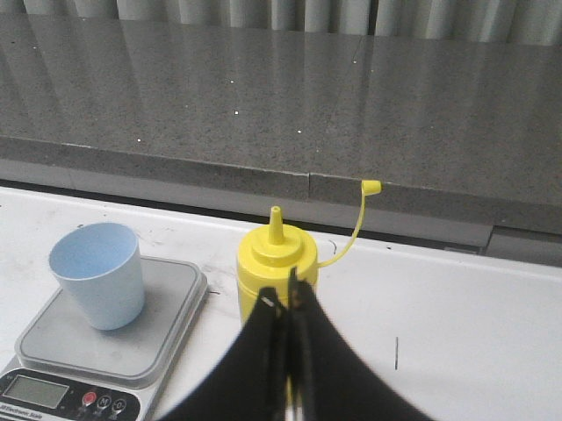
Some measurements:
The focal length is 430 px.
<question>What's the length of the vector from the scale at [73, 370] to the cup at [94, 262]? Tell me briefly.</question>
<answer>The estimated distance from the cup at [94, 262] to the scale at [73, 370] is 9.6 cm.</answer>
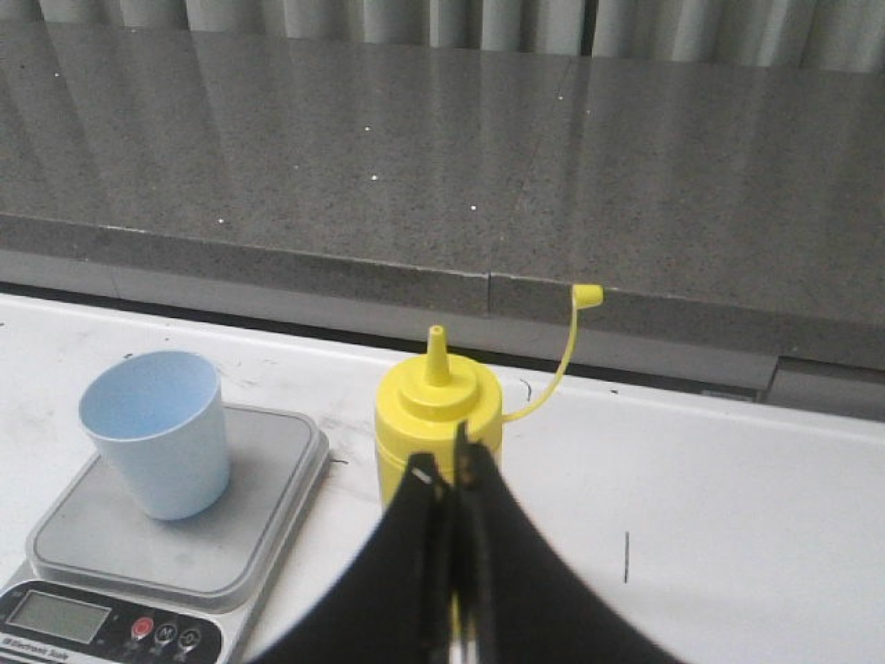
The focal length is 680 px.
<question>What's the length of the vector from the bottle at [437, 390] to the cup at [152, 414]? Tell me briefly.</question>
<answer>The estimated distance from the cup at [152, 414] to the bottle at [437, 390] is 20.4 cm.</answer>
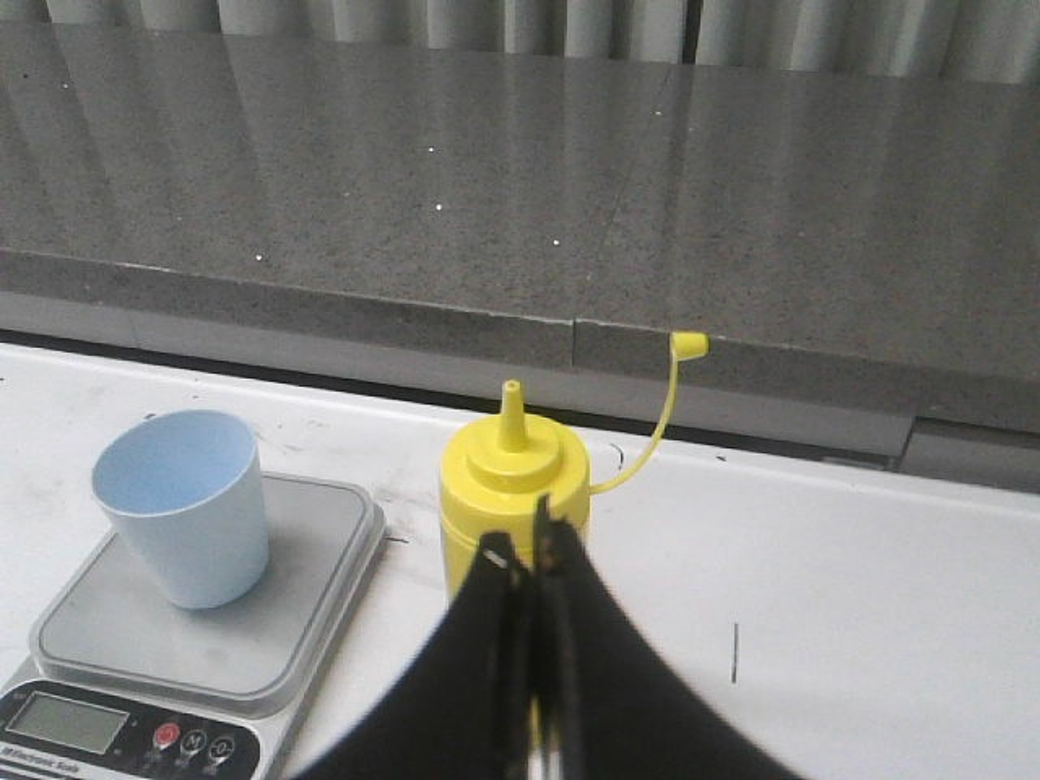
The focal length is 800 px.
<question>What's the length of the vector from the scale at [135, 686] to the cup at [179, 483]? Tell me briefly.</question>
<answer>The estimated distance from the cup at [179, 483] to the scale at [135, 686] is 9.8 cm.</answer>
